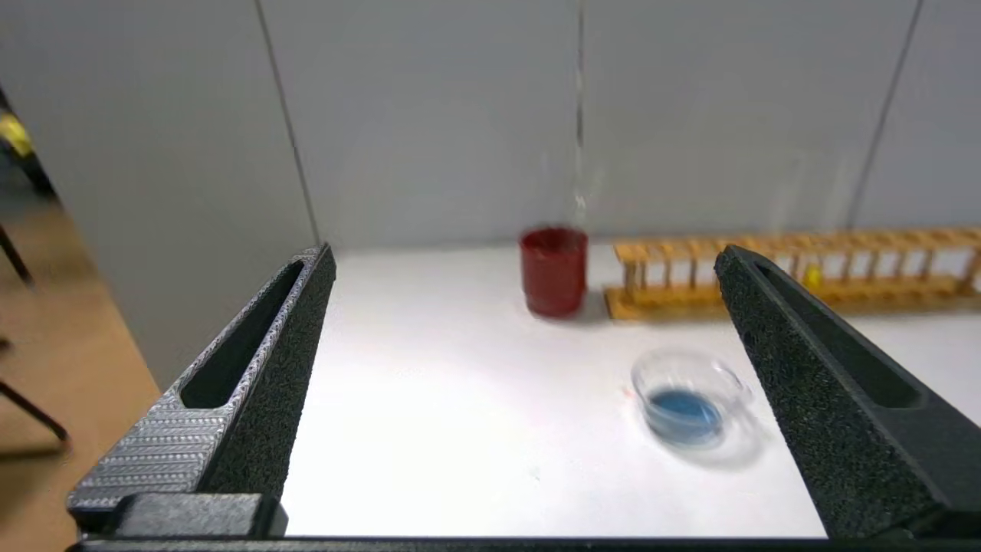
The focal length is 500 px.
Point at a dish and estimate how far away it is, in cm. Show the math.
Position in the image: (713, 371)
Endpoints: (645, 354), (722, 431)
Span in the image = sqrt((722 - 645)^2 + (431 - 354)^2) = 109 px
Physical span: about 9.7 cm
Depth = focal length * physical span / span in the image = 500 * 9.7 / 109 = 44.5 cm
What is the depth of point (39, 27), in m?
0.638
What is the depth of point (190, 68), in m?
0.656
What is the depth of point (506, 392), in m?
0.471
